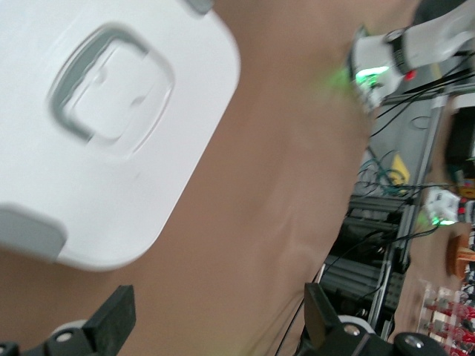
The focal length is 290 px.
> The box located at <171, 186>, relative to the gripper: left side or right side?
left
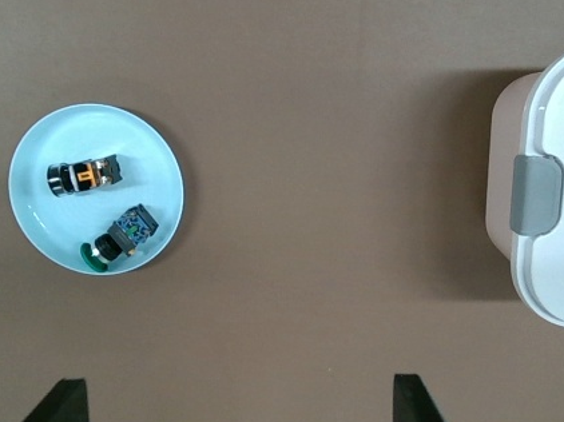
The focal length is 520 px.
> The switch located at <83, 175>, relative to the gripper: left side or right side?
left
